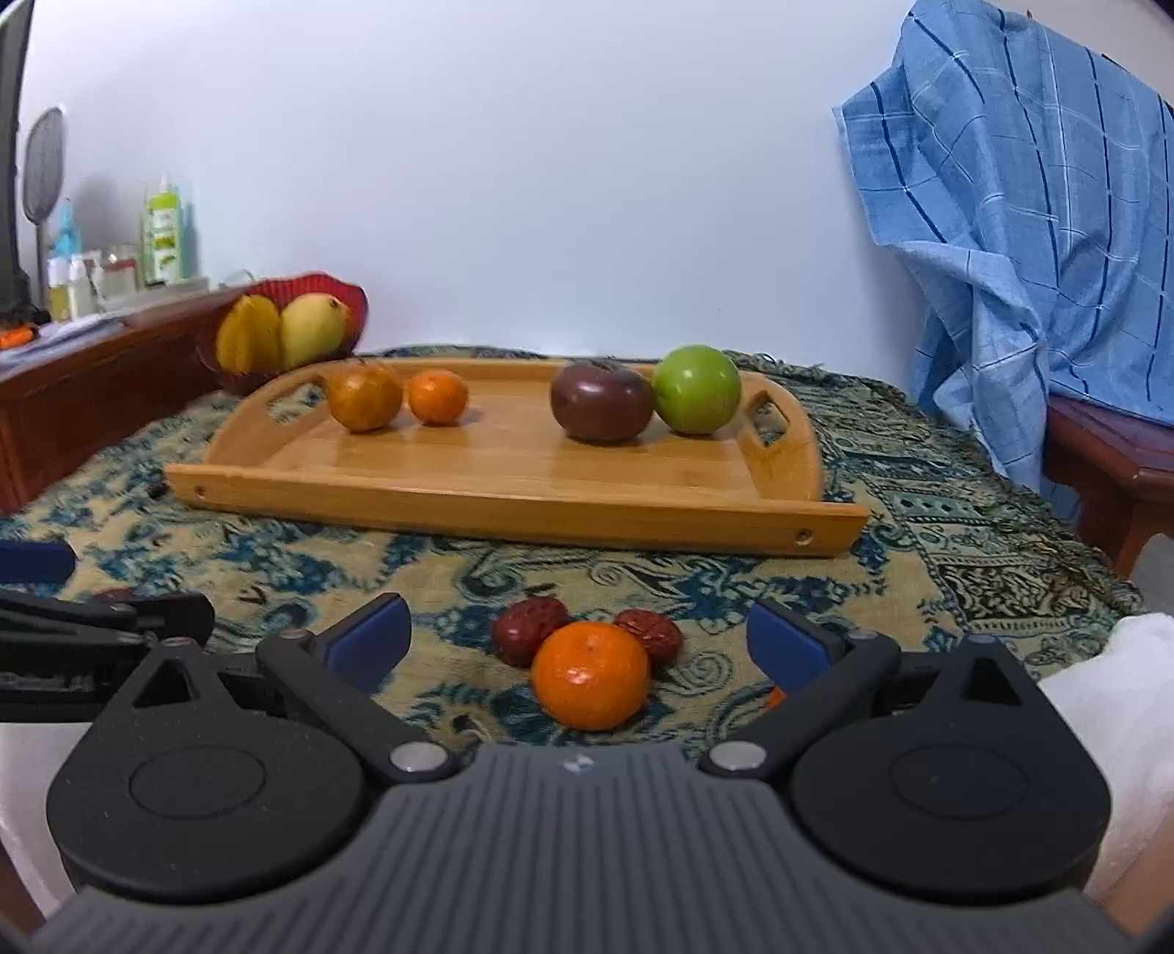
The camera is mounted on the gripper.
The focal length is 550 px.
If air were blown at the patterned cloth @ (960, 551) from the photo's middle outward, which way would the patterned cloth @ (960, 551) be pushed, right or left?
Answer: right
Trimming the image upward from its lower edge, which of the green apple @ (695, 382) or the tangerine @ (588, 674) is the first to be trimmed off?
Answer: the tangerine
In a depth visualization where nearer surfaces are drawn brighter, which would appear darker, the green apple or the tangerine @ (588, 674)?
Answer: the green apple
